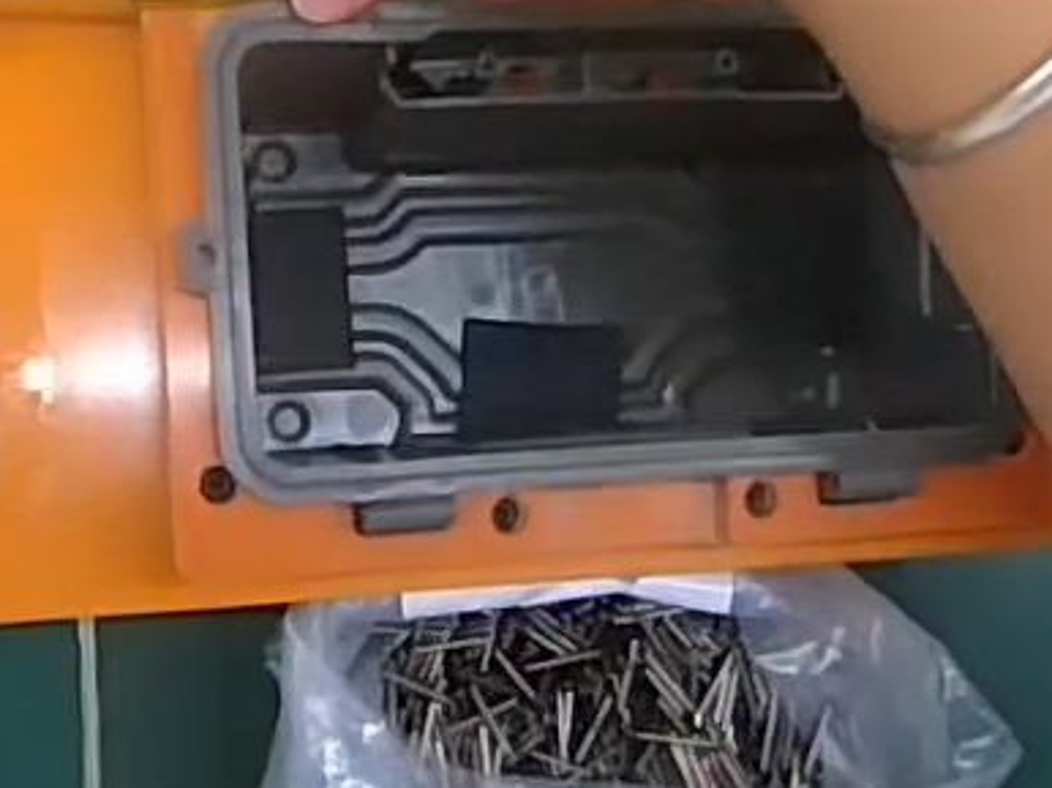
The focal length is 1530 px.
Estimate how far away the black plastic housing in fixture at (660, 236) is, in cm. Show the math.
Endpoints: (215, 416), (1010, 389)
Actual span ~ 18.5 cm
Span in pixels = sqrt((1010 - 215)**2 + (416 - 389)**2) = 795 px
Depth = focal length * actual span / span in pixels = 1530 * 18.5 / 795 = 35.6 cm
